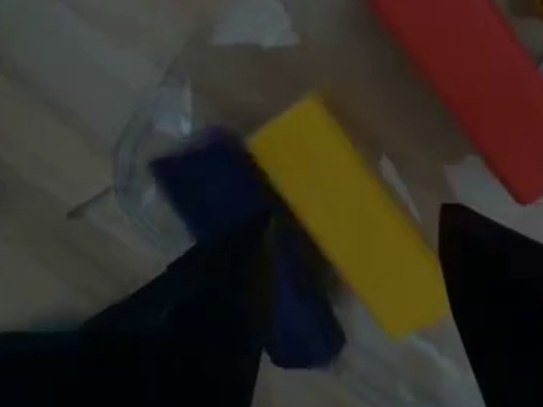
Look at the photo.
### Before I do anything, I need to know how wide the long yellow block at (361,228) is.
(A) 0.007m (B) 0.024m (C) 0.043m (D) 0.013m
B

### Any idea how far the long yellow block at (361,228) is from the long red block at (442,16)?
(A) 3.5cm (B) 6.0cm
B

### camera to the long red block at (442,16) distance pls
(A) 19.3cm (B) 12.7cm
B

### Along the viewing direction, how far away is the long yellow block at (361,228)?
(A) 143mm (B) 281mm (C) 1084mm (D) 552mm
A

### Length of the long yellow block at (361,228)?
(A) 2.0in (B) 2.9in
B

